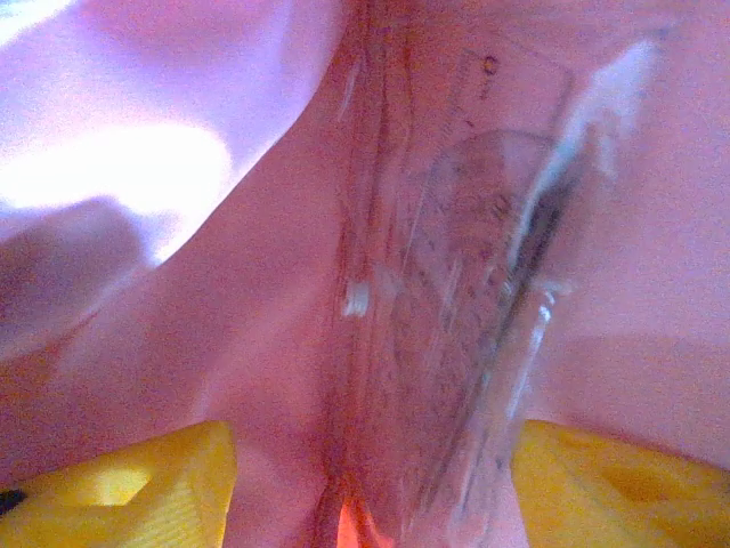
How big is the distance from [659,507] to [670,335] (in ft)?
0.087

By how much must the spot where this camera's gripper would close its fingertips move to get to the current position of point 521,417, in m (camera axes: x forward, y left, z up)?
(0.002, -0.032, 0.005)

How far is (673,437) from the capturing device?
0.072m

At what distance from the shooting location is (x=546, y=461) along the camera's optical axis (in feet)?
0.250

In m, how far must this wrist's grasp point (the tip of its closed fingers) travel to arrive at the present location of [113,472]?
0.048

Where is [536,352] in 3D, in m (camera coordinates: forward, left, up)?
(0.091, -0.035, -0.015)

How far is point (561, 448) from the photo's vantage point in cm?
7.6

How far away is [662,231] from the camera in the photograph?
71mm

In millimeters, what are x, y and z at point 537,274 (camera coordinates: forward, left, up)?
(87, -33, 1)

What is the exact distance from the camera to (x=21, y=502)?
62 millimetres

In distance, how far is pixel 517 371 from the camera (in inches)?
3.68

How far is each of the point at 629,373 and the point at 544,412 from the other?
0.020 metres

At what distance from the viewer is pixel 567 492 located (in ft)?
0.225

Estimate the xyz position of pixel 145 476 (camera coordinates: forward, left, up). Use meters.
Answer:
(0.070, 0.035, -0.032)

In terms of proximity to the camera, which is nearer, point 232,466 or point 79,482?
point 79,482

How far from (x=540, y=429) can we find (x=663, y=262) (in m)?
0.036

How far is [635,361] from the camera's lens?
7.6 centimetres

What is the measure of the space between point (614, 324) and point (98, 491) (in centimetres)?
9.1

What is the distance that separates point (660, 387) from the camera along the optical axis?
0.240ft

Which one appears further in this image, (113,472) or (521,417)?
(521,417)

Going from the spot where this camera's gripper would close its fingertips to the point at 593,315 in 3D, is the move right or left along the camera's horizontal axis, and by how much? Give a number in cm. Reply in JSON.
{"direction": "right", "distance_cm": 4.0}
